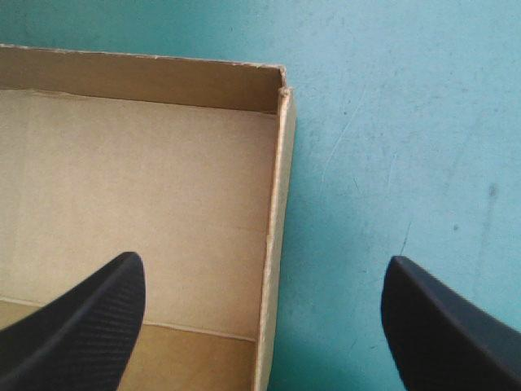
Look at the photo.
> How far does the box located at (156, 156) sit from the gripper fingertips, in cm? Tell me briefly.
It measures 21.9 cm.
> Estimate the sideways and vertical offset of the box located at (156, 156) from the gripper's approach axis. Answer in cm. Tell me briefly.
It's 8.3 cm to the left and 2.5 cm down.
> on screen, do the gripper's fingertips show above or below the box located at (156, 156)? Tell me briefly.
In the image, the gripper's fingertips are below the box located at (156, 156).
